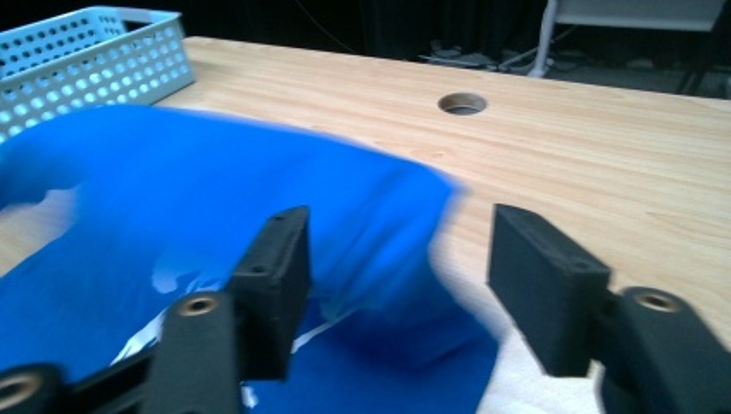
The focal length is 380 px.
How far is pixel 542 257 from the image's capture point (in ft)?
0.251

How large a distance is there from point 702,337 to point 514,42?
2.263 meters

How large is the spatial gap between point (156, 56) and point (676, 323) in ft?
1.817

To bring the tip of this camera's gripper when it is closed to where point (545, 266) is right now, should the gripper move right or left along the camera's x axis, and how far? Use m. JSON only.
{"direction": "right", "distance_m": 0.028}

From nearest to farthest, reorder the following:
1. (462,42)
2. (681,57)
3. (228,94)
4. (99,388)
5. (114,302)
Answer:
1. (99,388)
2. (114,302)
3. (228,94)
4. (681,57)
5. (462,42)

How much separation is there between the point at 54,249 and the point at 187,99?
0.852 ft

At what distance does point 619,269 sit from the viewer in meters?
0.224

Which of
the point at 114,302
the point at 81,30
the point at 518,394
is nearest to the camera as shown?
the point at 518,394

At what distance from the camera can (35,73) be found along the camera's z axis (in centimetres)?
38.1

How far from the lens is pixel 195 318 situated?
0.063 m

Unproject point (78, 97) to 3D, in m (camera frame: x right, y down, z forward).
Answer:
(-0.322, -0.123, 0.418)

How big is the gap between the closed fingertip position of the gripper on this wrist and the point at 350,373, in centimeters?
11.5

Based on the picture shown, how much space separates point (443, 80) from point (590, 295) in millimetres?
408

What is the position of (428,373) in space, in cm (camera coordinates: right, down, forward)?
(3.2, 8.5, 18.9)

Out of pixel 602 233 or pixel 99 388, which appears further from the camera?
pixel 602 233

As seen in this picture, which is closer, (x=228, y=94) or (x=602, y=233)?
(x=602, y=233)

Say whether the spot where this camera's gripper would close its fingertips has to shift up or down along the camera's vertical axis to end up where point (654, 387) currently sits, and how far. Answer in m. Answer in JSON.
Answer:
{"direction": "down", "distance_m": 0.018}

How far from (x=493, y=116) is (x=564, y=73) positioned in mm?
1731

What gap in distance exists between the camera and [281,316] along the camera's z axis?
7.3 centimetres

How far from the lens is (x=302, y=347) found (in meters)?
0.206

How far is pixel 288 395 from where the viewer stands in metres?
0.189

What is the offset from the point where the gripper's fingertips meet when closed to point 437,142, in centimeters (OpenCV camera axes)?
(5.8, -6.6, 23.3)

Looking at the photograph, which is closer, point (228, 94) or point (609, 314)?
point (609, 314)

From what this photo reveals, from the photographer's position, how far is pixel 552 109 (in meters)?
0.365

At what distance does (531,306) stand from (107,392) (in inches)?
3.22

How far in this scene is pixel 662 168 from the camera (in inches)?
11.22

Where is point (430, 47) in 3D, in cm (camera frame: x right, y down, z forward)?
(37.2, -90.6, 212.8)
